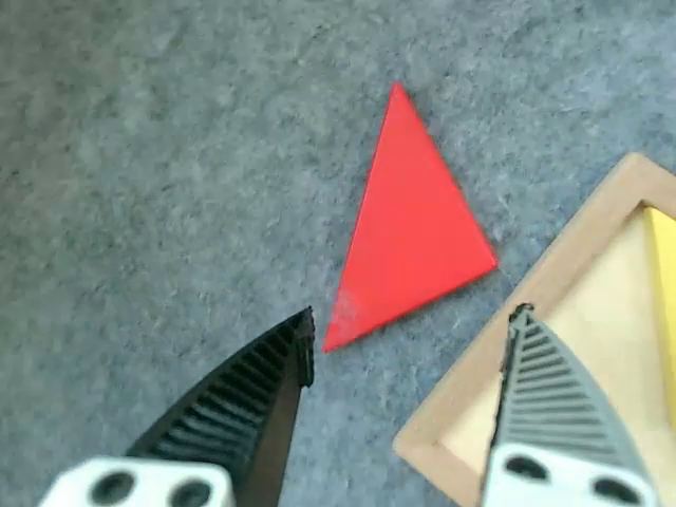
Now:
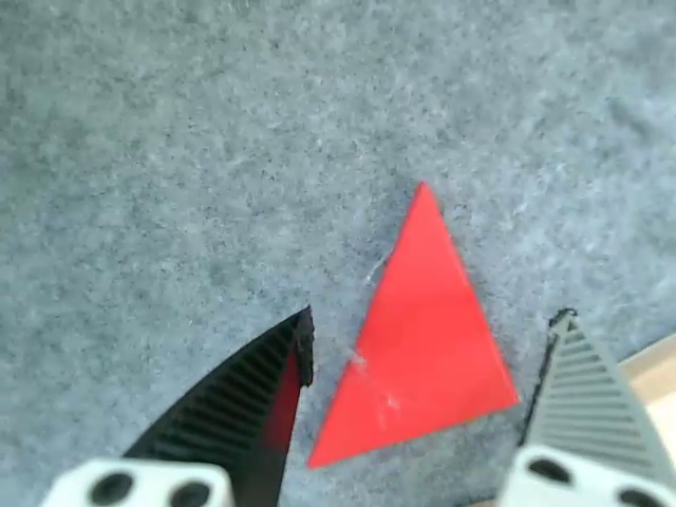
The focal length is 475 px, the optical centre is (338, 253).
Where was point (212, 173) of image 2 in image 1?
[149, 335]
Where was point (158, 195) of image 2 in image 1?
[123, 359]
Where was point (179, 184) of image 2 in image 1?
[132, 348]
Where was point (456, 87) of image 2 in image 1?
[269, 233]
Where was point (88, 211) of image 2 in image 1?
[86, 383]
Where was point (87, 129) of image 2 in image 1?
[74, 329]
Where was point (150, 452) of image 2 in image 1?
on the gripper
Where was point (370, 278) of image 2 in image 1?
hidden
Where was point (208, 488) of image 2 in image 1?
on the gripper
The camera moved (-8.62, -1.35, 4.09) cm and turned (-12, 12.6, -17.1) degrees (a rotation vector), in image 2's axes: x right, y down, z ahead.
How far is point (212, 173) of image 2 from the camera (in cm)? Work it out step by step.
Same point in image 1: (149, 335)
Lens distortion: small
Without the rotation = (149, 335) rotated by (12, -12.6, 17.1) degrees = (13, 156)
Disparity in x = 13 - 212 = -199 px
Pixels from centre = 13 - 338 = -325 px
Depth = (focal length * move right - pixels from centre * move ahead) / disparity = (475 * (-8.62) - (-325) * 4.09) / (-199) = (-4094.5 - (-1329.25)) / (-199) = -2765.25 / (-199) = 13.9 cm
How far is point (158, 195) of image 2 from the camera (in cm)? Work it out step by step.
Same point in image 1: (123, 359)
Lens distortion: small
Without the rotation = (123, 359) rotated by (12, -12.6, 17.1) degrees = (-25, 173)
Disparity in x = -25 - 158 = -183 px
Pixels from centre = -25 - 338 = -363 px
Depth = (focal length * move right - pixels from centre * move ahead) / disparity = (475 * (-8.62) - (-363) * 4.09) / (-183) = (-4094.5 - (-1484.67)) / (-183) = -2609.83 / (-183) = 14.3 cm
